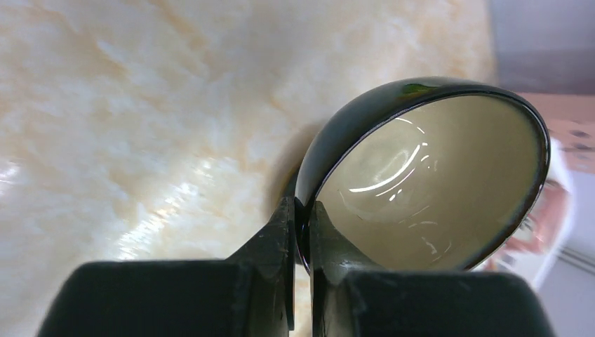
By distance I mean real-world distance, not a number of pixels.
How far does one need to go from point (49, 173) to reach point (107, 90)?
64 mm

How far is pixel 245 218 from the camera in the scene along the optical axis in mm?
289

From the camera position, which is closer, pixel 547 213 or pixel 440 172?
pixel 440 172

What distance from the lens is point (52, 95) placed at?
0.178m

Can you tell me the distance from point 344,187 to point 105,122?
0.161m

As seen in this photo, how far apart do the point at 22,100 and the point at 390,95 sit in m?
0.202

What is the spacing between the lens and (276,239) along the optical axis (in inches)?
3.67

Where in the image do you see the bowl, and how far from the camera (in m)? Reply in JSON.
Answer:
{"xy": [428, 182], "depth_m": 0.182}

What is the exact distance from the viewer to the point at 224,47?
0.736 feet

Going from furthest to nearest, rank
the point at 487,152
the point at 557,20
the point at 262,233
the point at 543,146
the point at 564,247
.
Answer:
the point at 564,247
the point at 557,20
the point at 487,152
the point at 543,146
the point at 262,233

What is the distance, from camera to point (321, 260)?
0.077m

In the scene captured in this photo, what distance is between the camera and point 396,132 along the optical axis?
177 mm

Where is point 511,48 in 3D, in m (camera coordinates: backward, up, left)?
(-0.443, 0.177, -0.309)

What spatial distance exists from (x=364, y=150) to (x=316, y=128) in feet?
0.419

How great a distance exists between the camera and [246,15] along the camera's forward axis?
0.739 ft

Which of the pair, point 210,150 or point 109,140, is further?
point 210,150

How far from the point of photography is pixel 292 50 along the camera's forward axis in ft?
0.841

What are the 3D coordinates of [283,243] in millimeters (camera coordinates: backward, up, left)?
(-89, -22, 6)
